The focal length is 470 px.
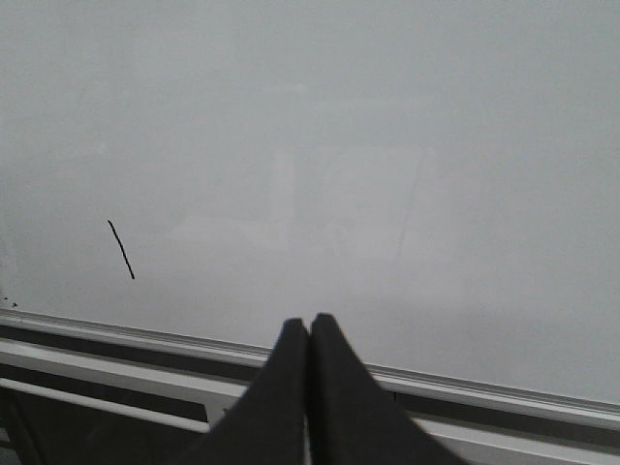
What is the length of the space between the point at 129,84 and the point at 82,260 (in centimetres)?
17.0

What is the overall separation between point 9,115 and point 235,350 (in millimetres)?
265

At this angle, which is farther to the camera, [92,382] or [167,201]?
[92,382]

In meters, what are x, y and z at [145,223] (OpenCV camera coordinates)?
(-0.136, 0.001, 0.385)

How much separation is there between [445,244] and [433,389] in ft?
0.374

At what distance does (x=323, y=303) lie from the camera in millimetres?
362

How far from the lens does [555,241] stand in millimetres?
292

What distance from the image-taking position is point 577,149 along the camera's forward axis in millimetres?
271

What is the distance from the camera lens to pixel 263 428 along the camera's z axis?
2.74 inches

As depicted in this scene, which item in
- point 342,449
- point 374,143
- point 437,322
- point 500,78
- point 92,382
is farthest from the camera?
point 92,382

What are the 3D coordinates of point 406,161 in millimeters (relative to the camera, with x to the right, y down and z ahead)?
(59, -39, 302)

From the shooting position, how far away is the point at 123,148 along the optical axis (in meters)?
0.364

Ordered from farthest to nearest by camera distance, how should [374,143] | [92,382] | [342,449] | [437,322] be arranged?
[92,382]
[437,322]
[374,143]
[342,449]

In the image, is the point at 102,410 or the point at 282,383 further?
the point at 102,410

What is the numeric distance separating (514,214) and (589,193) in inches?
1.62

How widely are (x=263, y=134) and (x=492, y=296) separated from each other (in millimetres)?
190

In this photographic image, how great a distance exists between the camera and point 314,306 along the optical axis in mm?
366

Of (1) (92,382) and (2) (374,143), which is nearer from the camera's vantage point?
(2) (374,143)

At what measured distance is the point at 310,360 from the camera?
93 millimetres

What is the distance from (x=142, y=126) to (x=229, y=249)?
11.1cm

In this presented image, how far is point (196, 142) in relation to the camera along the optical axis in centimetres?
34.4

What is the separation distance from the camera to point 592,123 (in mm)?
264

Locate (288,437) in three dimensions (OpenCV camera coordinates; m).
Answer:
(-0.004, 0.030, 0.067)
